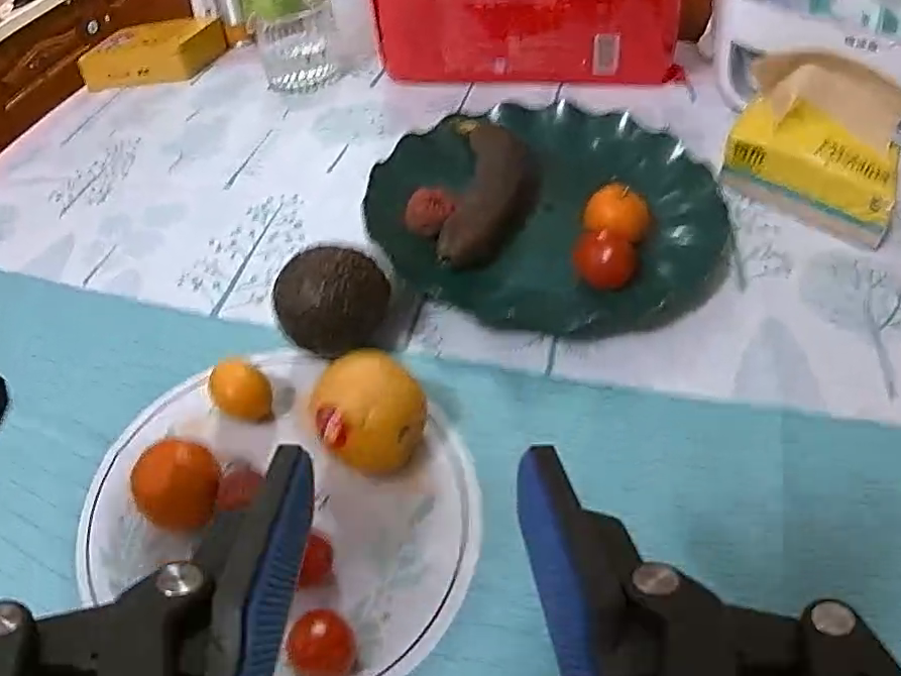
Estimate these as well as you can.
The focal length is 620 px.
> In the photo, does the red cherry tomato near x=319, y=638 lie right or left of the green leaf plate near x=532, y=287?
Left
> with the white plate near x=403, y=533 as reference, is the green leaf plate near x=532, y=287 up or down in the image
Up
> Using the avocado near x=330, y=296 as the anchor, say whether the green leaf plate near x=532, y=287 is right or left of it in the image.
Right
> To end up at the red cherry tomato near x=319, y=638, does the green leaf plate near x=532, y=287 have to move farther from the camera or closer to it?
Closer
> Is the avocado too wide for gripper fingers that max out at 4cm? Return a boolean.
True
> On screen, must the red cherry tomato near x=319, y=638 move down or up to reach the green leaf plate near x=532, y=287?
Up
